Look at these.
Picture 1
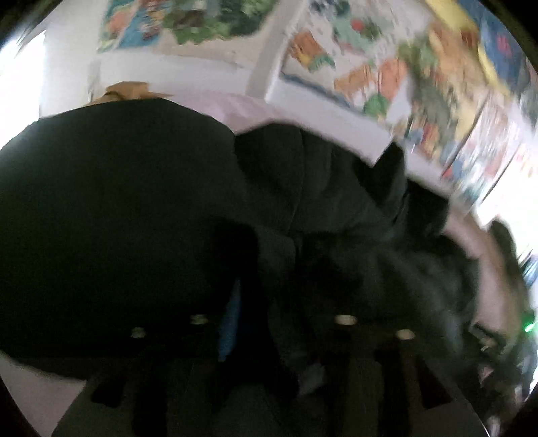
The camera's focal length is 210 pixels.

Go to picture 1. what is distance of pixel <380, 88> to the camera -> 0.334 m
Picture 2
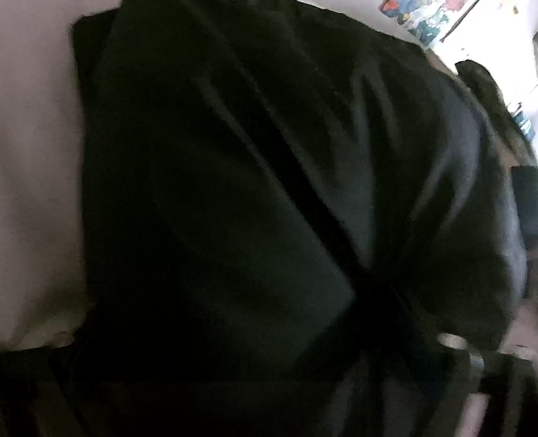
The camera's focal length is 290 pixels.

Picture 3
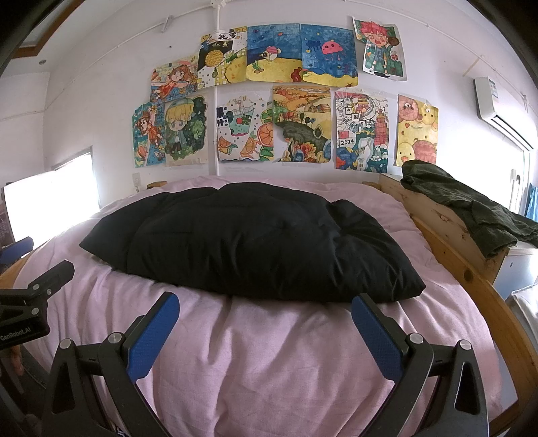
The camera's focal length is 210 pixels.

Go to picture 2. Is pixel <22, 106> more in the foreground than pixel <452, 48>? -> Yep
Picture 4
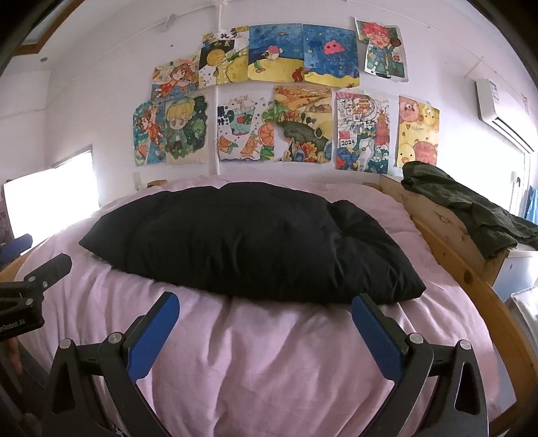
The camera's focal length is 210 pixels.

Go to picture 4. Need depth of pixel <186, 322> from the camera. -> 0.209 m
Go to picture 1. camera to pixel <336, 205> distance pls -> 0.214 m
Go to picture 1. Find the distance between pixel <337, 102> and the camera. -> 0.378 m
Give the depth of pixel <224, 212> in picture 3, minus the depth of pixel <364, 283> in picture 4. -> 0.068 m
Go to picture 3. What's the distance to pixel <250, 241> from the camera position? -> 0.227 m
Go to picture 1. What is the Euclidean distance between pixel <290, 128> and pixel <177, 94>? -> 0.352 m
